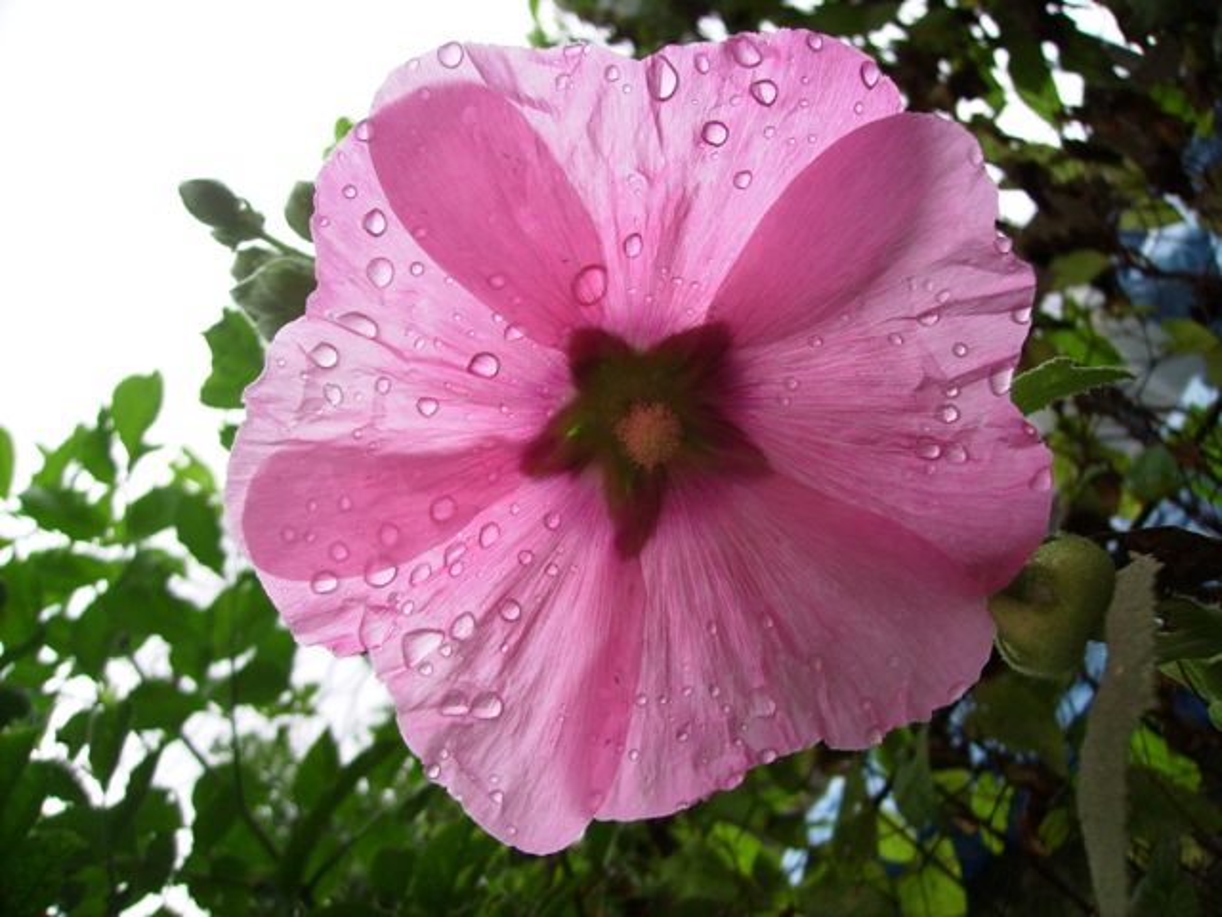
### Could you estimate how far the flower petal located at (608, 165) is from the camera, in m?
Estimated at 0.20 metres.

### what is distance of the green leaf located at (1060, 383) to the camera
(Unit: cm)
21 centimetres.

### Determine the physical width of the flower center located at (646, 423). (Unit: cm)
Somewhere near 3 centimetres.

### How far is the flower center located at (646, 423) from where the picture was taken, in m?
About 0.23 metres from the camera.

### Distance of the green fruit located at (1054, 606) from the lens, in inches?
About 8 inches.

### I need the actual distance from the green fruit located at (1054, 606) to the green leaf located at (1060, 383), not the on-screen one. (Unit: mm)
Around 32 millimetres, point to point.

